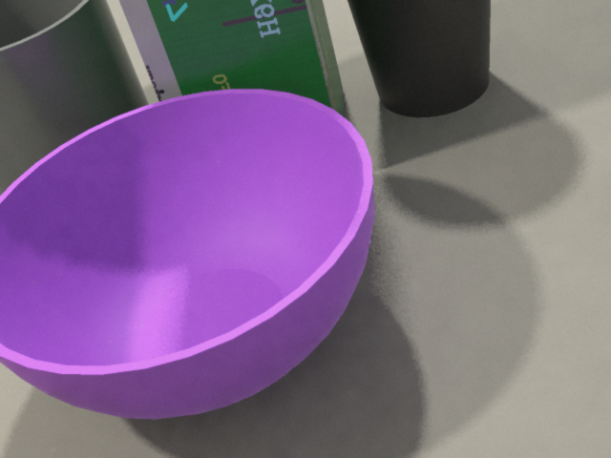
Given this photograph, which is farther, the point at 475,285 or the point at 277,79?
the point at 277,79

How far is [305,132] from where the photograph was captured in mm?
320

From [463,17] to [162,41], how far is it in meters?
0.129

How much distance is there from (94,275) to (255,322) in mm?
123

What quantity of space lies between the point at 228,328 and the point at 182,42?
0.369ft

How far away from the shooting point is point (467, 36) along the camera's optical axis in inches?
14.48

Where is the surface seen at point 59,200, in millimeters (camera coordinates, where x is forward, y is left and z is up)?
(329, 96, 11)

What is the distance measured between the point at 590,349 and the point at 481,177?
0.101 m

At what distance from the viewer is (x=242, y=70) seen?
33.6cm

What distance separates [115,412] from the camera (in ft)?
0.823

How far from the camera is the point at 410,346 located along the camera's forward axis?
292mm

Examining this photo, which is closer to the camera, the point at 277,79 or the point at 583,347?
the point at 583,347

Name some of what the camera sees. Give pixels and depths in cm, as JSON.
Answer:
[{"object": "bowl", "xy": [183, 252], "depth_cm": 34.6}]

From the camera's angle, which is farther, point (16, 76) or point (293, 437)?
point (16, 76)

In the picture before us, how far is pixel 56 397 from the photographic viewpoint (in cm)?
25.6

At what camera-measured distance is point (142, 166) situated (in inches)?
13.54

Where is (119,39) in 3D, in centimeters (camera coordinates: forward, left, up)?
(39.5, 8.7, 8.9)

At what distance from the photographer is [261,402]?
0.288 meters
